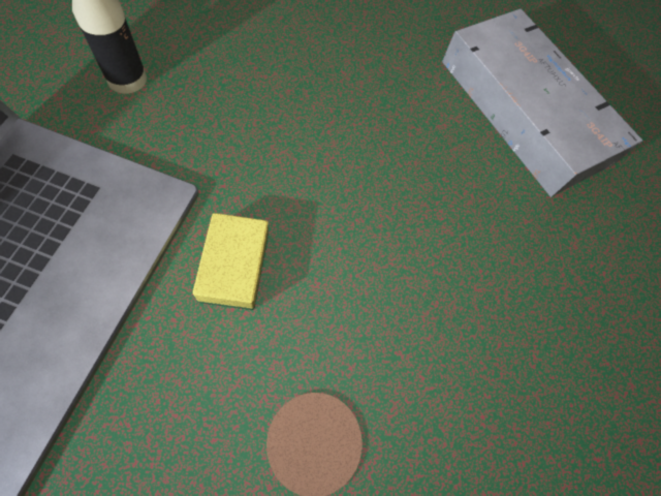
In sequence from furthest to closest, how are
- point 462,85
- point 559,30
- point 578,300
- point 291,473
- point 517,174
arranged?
1. point 559,30
2. point 462,85
3. point 517,174
4. point 578,300
5. point 291,473

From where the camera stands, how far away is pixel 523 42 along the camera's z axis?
615 mm

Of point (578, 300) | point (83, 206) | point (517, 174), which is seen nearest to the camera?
point (83, 206)

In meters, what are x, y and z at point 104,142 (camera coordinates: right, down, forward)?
(-0.279, -0.131, 0.545)

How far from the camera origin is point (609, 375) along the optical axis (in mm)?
495

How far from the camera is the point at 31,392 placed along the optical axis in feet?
1.367

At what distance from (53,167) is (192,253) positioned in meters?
0.193

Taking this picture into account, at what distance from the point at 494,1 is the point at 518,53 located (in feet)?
0.607

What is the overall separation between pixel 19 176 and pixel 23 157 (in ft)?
0.085

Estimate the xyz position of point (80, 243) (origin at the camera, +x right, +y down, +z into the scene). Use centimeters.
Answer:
(-27.2, -0.5, 47.9)

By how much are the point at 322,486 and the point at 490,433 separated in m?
0.180

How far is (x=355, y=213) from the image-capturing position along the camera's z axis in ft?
1.781

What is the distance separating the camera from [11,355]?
0.427m

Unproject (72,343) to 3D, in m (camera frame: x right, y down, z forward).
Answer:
(-0.256, 0.095, 0.437)

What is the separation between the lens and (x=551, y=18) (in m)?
0.726

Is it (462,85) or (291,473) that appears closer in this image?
(291,473)

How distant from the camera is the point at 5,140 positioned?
518 millimetres

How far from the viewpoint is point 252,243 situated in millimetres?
478

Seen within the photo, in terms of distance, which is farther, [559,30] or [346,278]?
[559,30]

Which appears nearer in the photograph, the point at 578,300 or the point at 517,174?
the point at 578,300

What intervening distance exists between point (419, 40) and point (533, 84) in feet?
0.615

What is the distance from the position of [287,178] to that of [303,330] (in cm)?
19.3

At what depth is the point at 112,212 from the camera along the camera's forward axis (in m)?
0.497
